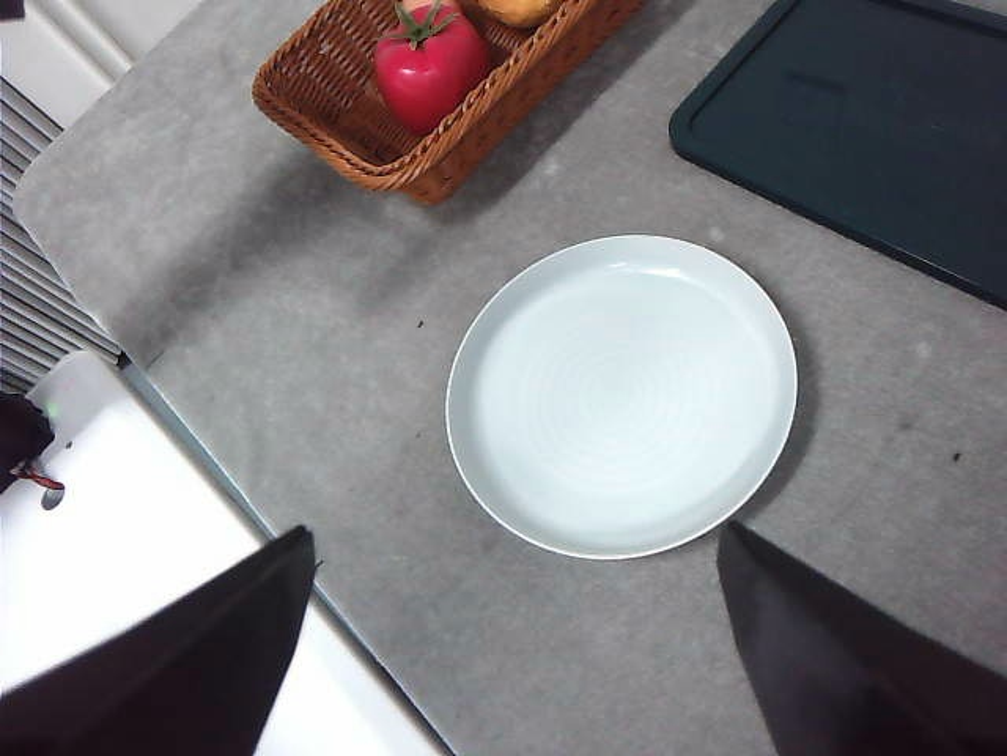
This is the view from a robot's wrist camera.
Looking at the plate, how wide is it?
18.5 cm
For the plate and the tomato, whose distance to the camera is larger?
The tomato
